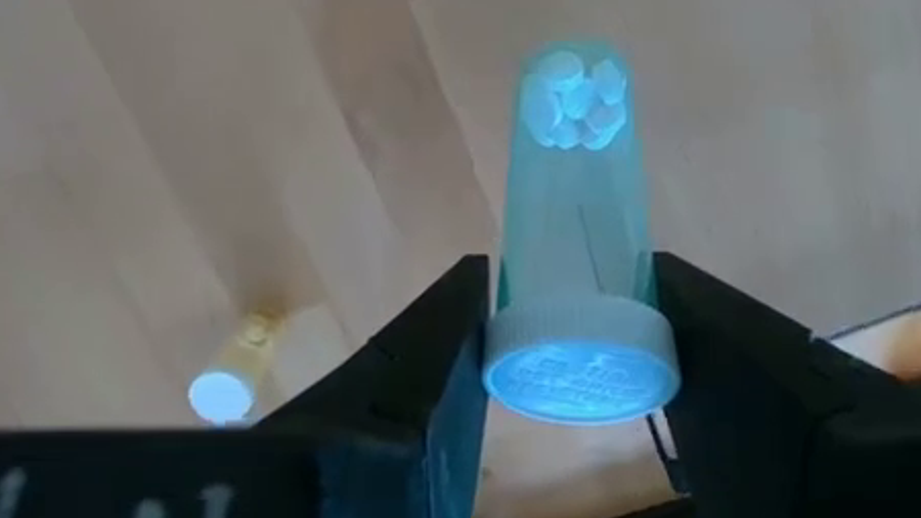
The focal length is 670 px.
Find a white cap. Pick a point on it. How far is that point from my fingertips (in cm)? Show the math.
Where the fingertips would meet: at (563, 292), depth ≈ 10.9 cm
White cap: at (220, 387), depth ≈ 28.4 cm
Forward = object depth - fingertip depth = 28.4 - 10.9 = 17.5 cm
Right of the fingertips ≈ -13.0 cm
Down from the fingertips ≈ 7.1 cm
Distance = sqrt(forward^2 + right^2 + down^2) = sqrt(17.5^2 + (-13.0)^2 + 7.1^2) = 22.9 cm
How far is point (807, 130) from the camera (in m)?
0.163
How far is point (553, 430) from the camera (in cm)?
36.4
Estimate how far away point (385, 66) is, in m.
0.303
